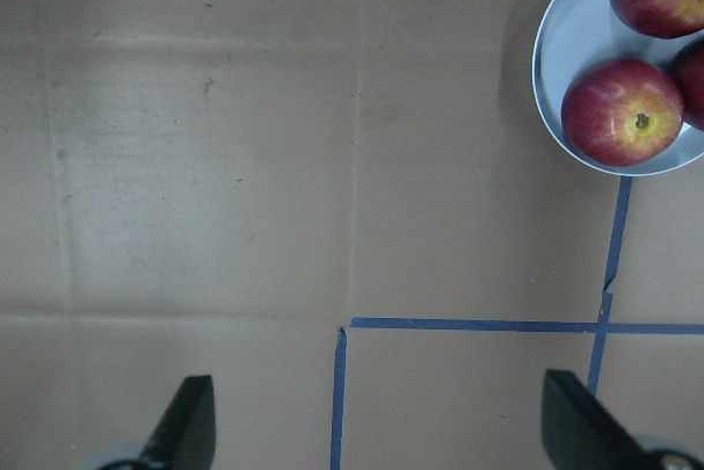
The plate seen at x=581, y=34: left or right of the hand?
Relative to the gripper, the plate seen at x=581, y=34 is on the right.
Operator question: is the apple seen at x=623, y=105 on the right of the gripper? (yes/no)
yes
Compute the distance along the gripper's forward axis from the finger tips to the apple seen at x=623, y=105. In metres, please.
For the fingertips to be even with the apple seen at x=623, y=105, the arm must advance 0.227 metres.
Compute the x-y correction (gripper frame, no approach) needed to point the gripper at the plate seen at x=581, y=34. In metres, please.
The alignment correction needed for the plate seen at x=581, y=34 in the gripper's frame is 0.179 metres to the right and 0.154 metres up.
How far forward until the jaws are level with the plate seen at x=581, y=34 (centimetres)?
The gripper's remaining advance to be level with the plate seen at x=581, y=34 is 28.1 centimetres.
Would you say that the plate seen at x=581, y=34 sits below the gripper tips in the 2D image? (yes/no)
No.
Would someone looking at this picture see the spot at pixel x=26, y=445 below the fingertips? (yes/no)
Yes.
